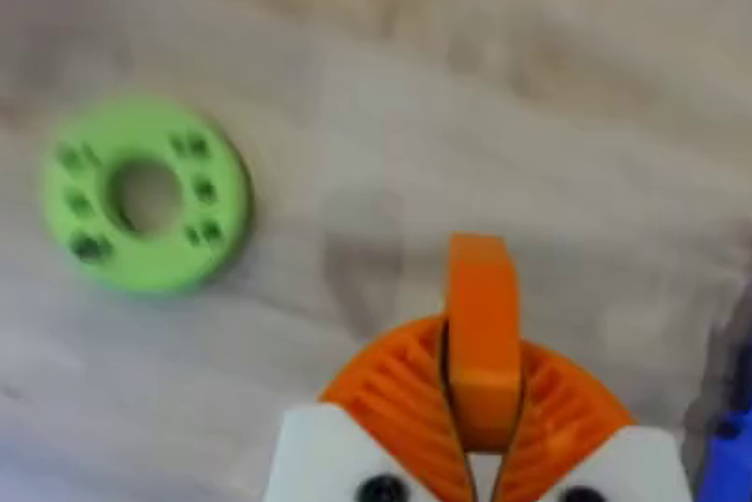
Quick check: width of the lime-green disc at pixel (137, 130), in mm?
It's about 90 mm across.

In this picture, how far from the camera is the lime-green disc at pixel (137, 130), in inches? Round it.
12 in from the camera.

